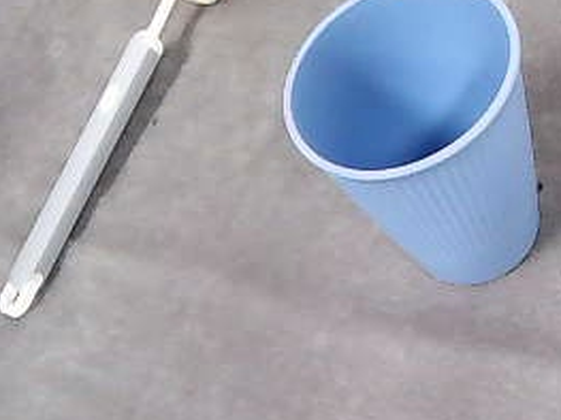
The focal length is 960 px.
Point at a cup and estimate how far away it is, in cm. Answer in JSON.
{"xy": [421, 126], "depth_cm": 40.0}
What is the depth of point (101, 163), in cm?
50.4
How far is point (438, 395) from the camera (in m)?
0.390
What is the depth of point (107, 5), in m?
0.554
